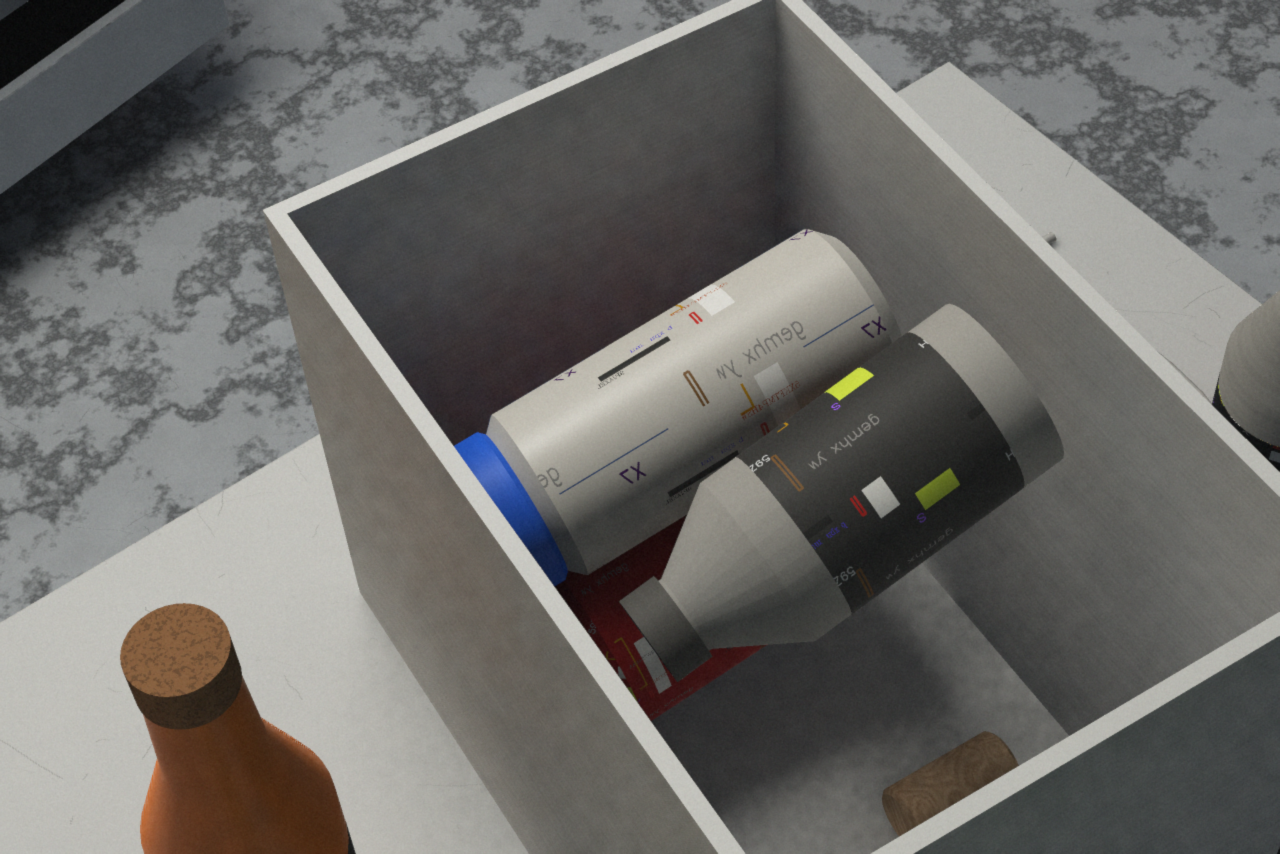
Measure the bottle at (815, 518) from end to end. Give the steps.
True size: about 13.5 cm
Edge pixels: (647, 641), (1019, 371)
Size in pixels = sqrt((1019 - 647)^2 + (641 - 371)^2) = 460 px
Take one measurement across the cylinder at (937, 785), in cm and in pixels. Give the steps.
True size: about 5.0 cm
Edge pixels: (887, 815), (1006, 745)
Size in pixels = sqrt((1006 - 887)^2 + (815 - 745)^2) = 138 px
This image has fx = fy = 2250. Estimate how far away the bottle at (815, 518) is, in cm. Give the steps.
Distance from the camera = focal length * true size / size in pixels = 2250 * 13.5 / 460 = 66.0 cm
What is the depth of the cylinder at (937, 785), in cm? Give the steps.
Distance from the camera = focal length * true size / size in pixels = 2250 * 5.0 / 138 = 81.5 cm
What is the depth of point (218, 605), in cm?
89.6
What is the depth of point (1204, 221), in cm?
192.0
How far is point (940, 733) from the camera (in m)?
0.84
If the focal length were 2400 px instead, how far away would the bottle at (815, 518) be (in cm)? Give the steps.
Distance from the camera = focal length * true size / size in pixels = 2400 * 13.5 / 460 = 70.4 cm
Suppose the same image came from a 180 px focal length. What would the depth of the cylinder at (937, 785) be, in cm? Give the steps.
Distance from the camera = focal length * true size / size in pixels = 180 * 5.0 / 138 = 6.5 cm
